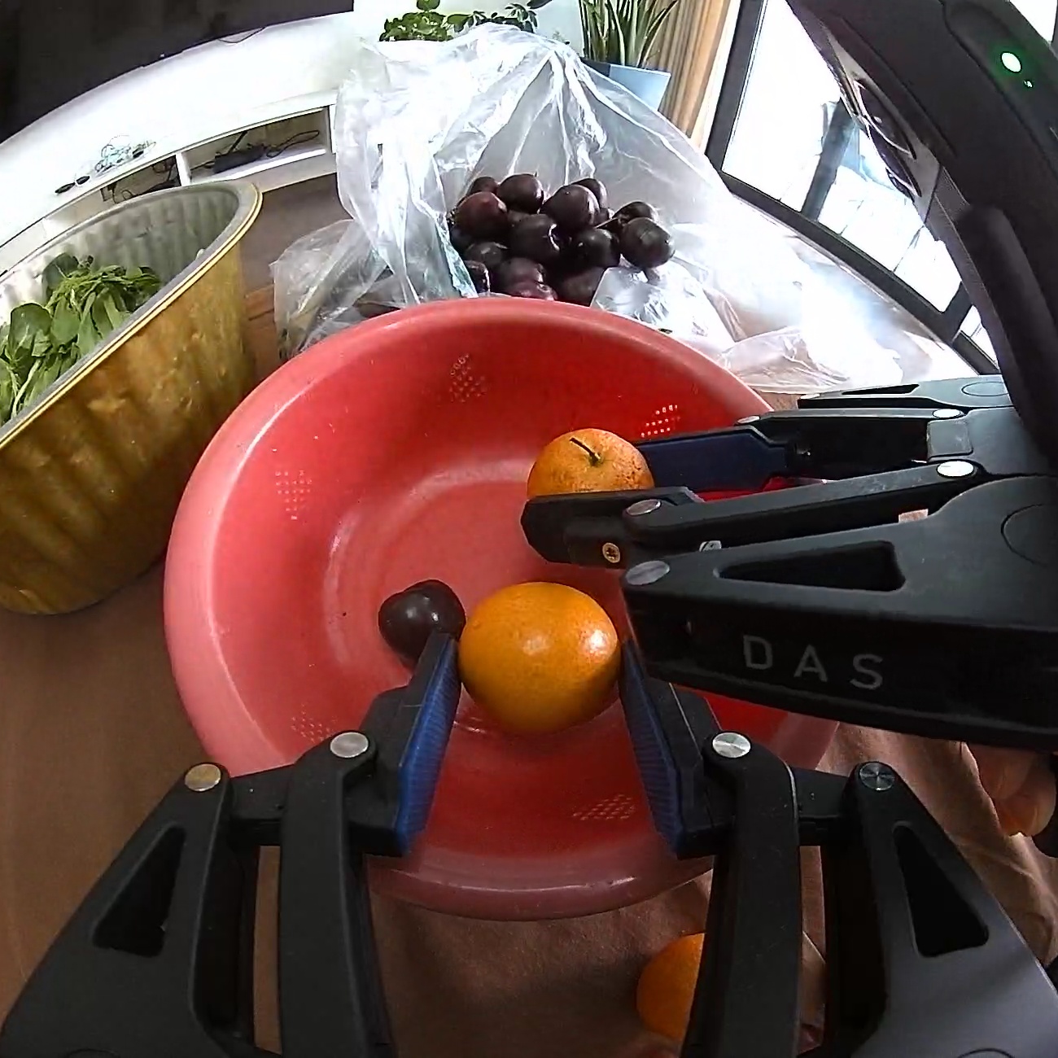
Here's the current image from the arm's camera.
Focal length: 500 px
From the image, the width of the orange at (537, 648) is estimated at 3.7 centimeters.
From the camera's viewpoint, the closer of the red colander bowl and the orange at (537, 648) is the orange.
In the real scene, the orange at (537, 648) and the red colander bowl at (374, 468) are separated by 10.8 centimeters, point to point.
